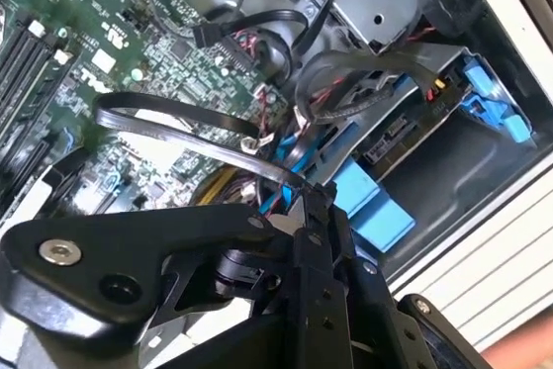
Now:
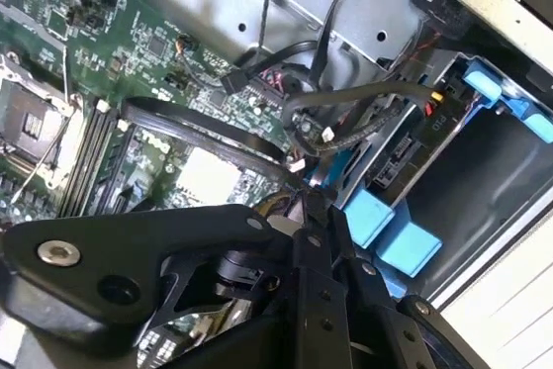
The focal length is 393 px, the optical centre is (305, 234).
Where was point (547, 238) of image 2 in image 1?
hidden
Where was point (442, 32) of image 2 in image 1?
[441, 26]
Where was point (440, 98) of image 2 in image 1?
[442, 86]
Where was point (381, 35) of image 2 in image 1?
[378, 18]
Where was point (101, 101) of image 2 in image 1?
[35, 23]
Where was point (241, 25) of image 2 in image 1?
out of view
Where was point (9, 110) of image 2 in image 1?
out of view
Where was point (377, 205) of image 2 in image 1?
[365, 179]
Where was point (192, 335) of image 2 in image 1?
hidden
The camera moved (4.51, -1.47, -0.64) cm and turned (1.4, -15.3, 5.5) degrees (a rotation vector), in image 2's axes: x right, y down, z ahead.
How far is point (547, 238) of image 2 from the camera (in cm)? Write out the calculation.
Same point in image 1: hidden, so can't triangulate
Depth by eye ~ 35.6 cm
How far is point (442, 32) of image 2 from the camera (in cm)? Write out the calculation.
Same point in image 1: (441, 26)
Lens distortion: small
Without the rotation = (441, 26) rotated by (-1.4, 15.3, -5.5) degrees = (546, -8)
Disparity in x = 546 - 442 = 104 px
Pixels from centre = 546 - 305 = 241 px
Depth = (focal length * move right - pixels from centre * move ahead) / disparity = (393 * 4.51 - 241 * (-0.64)) / 104 = (1772.43 - (-154.24)) / 104 = 1926.67 / 104 = 18.5 cm
